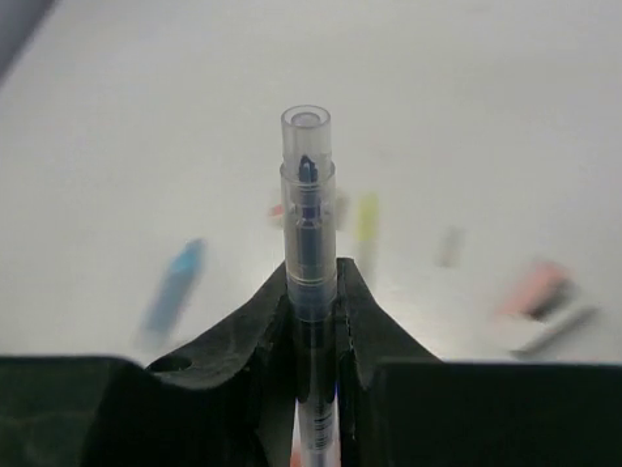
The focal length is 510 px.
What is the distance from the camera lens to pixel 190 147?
1.737ft

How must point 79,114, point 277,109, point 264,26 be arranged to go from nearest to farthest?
point 277,109 < point 264,26 < point 79,114

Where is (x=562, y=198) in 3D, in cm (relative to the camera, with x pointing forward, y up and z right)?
(37.4, 2.6, 18.9)

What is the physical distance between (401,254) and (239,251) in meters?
0.147

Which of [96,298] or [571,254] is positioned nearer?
[571,254]

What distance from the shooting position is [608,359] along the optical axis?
33.0 cm

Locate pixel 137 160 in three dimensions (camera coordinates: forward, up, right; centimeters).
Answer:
(55.1, 7.8, -18.4)

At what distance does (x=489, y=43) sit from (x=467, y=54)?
0.070 feet

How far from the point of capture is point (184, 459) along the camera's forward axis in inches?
2.13

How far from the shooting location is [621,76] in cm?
38.7

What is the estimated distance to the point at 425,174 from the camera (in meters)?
0.422

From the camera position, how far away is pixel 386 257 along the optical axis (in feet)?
1.349

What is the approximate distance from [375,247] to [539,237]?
0.125 m

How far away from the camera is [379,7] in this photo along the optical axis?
50.2 cm

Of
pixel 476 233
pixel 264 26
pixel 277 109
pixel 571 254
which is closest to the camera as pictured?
pixel 571 254

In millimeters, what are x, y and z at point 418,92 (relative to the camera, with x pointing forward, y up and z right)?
(452, 127, 97)

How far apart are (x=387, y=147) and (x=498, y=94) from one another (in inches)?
4.09

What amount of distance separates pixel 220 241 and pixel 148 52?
27.8 cm

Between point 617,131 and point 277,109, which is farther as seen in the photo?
point 277,109

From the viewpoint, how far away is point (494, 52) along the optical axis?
436mm

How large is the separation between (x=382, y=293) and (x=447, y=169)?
116 mm

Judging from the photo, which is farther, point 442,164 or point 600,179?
point 442,164

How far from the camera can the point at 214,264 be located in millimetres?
469
